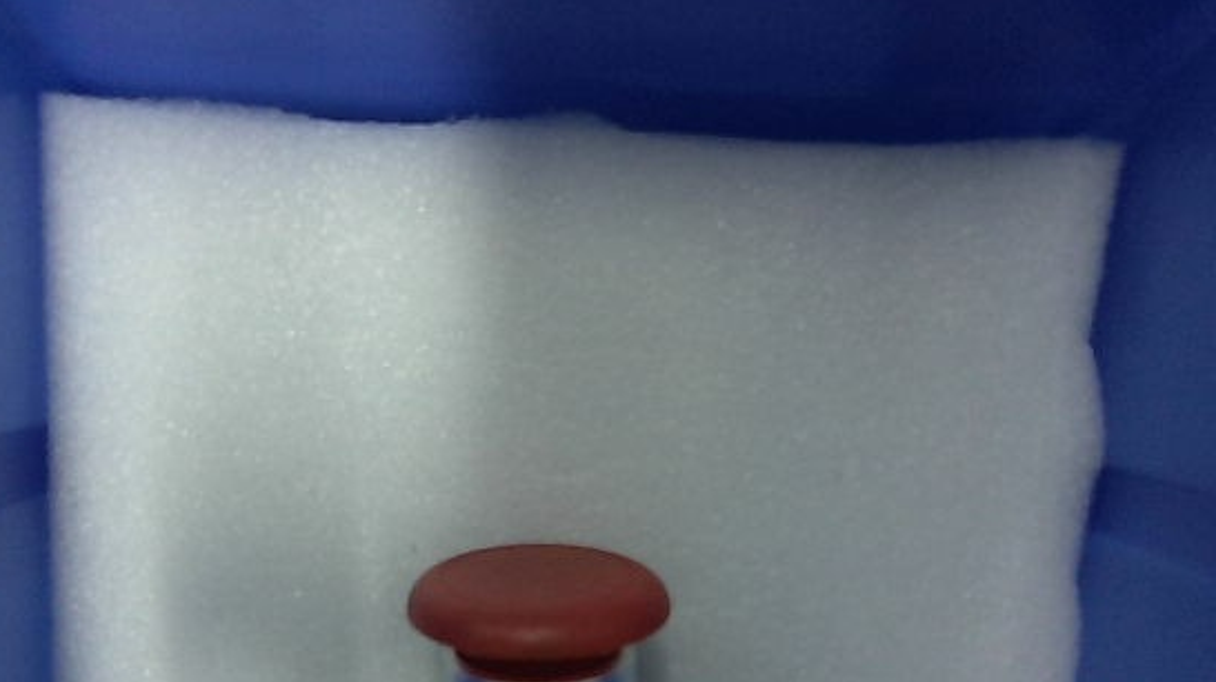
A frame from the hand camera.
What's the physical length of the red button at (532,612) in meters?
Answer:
0.042
